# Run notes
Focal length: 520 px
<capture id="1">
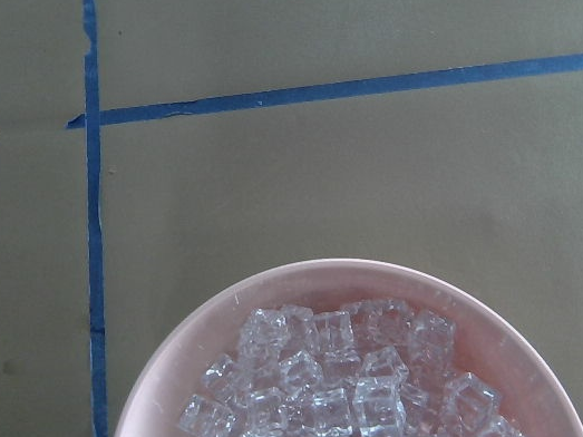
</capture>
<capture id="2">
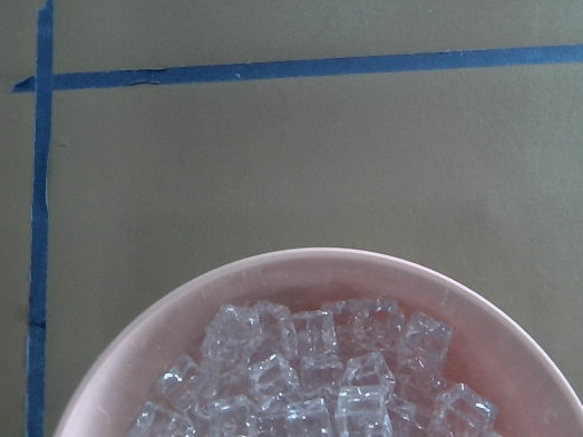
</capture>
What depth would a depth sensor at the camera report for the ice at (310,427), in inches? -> 9.0 inches
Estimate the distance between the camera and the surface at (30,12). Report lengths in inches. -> 12.3 inches
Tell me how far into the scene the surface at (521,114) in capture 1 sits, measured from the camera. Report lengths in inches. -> 12.3 inches
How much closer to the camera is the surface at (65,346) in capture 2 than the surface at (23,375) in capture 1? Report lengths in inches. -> 2.0 inches
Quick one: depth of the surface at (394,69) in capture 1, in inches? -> 12.8 inches
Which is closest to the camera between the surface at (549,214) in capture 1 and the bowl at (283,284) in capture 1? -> the bowl at (283,284) in capture 1
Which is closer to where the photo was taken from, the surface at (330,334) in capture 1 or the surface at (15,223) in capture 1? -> the surface at (330,334) in capture 1
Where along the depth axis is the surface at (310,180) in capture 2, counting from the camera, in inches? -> 11.5 inches
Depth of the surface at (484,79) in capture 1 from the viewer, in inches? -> 12.5 inches
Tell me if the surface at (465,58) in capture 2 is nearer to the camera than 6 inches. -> no
